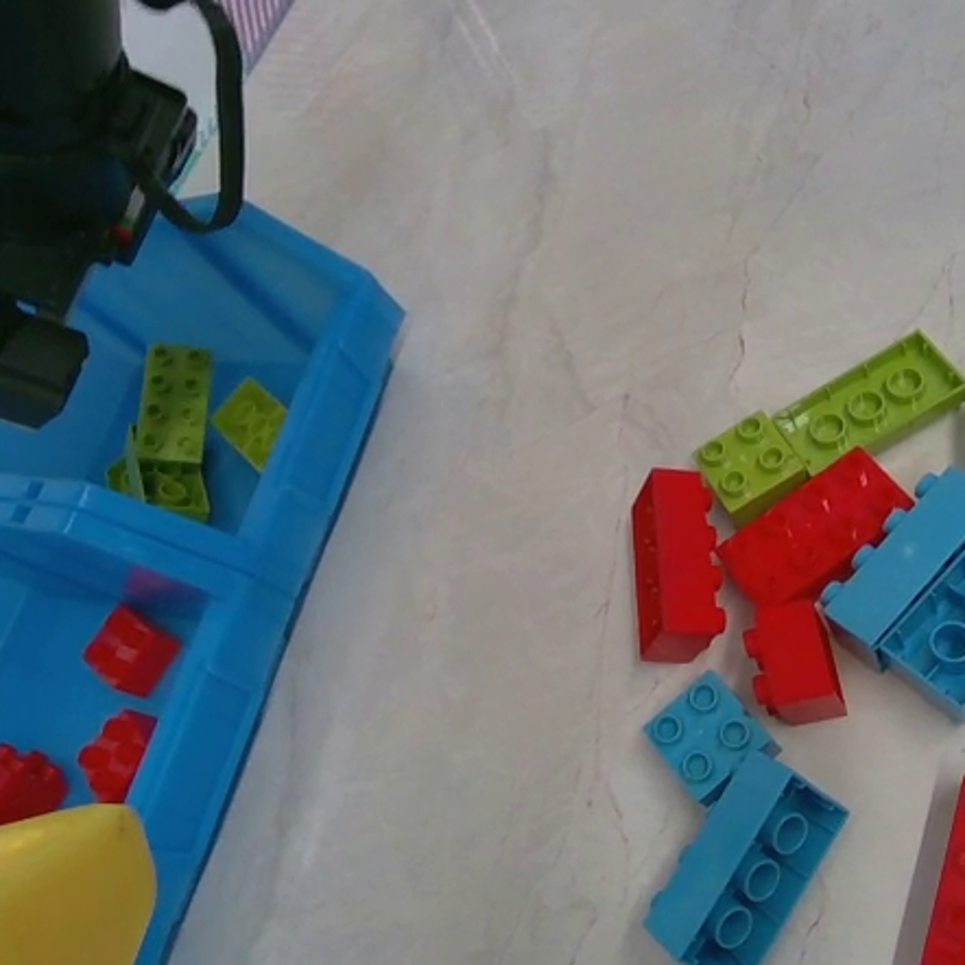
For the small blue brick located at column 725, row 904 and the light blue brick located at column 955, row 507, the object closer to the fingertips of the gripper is the small blue brick.
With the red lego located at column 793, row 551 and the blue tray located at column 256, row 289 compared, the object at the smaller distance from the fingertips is the red lego.
